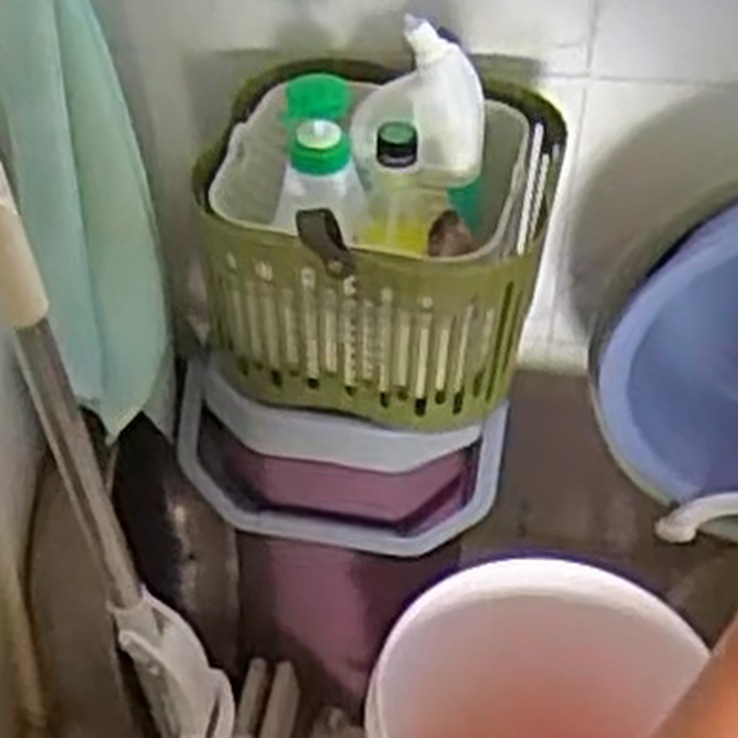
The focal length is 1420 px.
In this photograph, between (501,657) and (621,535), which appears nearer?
(501,657)

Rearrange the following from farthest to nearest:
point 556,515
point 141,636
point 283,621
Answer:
point 556,515 > point 283,621 > point 141,636

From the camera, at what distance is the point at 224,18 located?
120.7 cm

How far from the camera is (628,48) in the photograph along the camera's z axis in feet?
3.943

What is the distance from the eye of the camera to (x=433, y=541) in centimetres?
117.5

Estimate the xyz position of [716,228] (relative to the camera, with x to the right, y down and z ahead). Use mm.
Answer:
(269, -110, 1122)

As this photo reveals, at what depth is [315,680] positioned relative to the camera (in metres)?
1.394

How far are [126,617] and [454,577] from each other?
29.1 cm

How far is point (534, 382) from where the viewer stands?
1.454m

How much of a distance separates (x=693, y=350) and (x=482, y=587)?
26.6cm

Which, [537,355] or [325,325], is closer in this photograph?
[325,325]

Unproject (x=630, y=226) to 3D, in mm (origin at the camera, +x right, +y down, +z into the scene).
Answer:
(238, -130, 1309)

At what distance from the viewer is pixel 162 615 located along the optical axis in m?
1.040

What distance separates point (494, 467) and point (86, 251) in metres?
0.366

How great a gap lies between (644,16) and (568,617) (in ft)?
1.649

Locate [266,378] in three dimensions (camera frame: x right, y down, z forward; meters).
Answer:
(-0.082, 0.008, 1.131)

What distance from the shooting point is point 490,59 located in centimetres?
122.8

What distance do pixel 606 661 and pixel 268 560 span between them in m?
0.309

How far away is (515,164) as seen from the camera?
1107mm

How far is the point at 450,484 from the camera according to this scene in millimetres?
1184

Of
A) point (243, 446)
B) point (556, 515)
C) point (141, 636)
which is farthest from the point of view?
point (556, 515)

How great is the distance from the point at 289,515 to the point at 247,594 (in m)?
0.171

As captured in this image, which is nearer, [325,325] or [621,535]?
[325,325]
